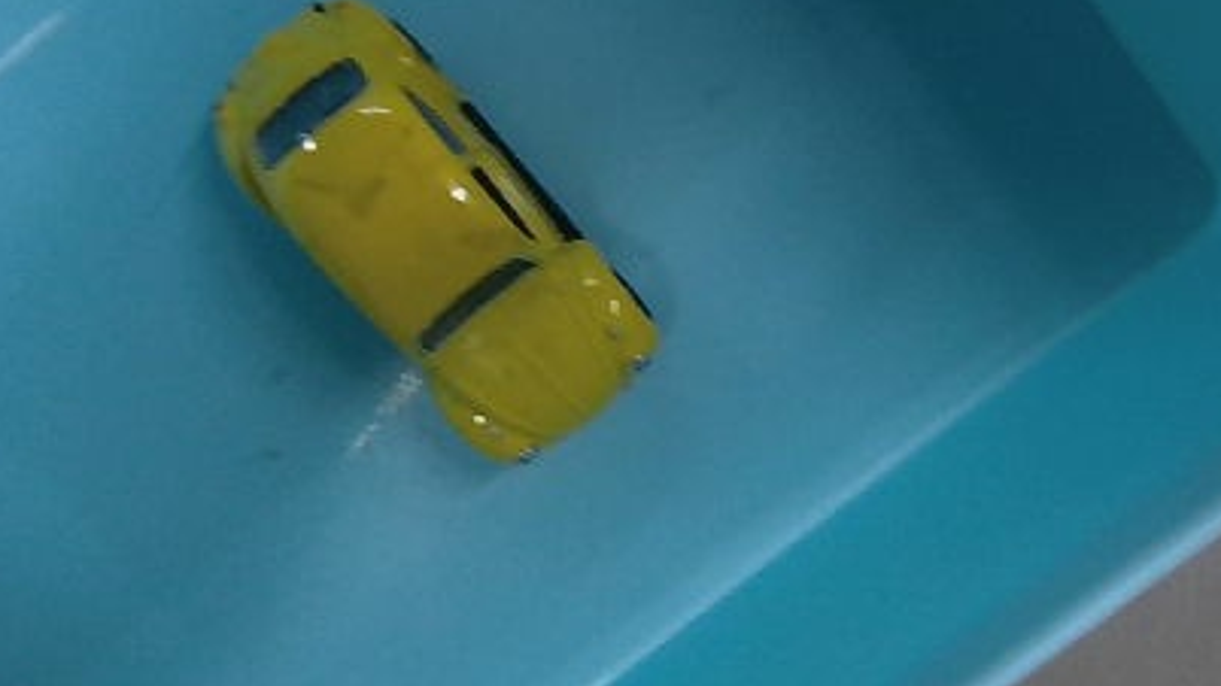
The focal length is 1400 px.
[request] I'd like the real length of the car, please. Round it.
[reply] About 10cm
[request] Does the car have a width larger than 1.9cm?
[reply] Yes
